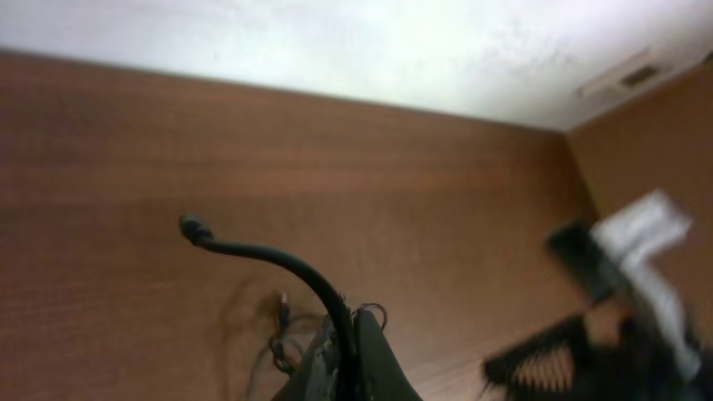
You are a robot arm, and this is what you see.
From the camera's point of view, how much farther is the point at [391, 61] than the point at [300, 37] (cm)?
Roughly 8.3 centimetres.
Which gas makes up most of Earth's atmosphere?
Nitrogen
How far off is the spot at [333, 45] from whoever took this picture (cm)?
Roughly 43.2 centimetres.
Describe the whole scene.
A plain brown surface fills much of the view, with a bright whitish area above it. A black, curved, cable-like object rises from the bottom centre, with thinner cords near it. At the lower right there is a blurry black and white object.
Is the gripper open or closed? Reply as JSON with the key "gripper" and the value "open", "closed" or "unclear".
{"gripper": "unclear"}
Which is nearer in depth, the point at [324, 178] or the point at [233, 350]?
The point at [233, 350].
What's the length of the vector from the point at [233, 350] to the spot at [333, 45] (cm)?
Roughly 35.2 centimetres.
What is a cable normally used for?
Carrying power or data
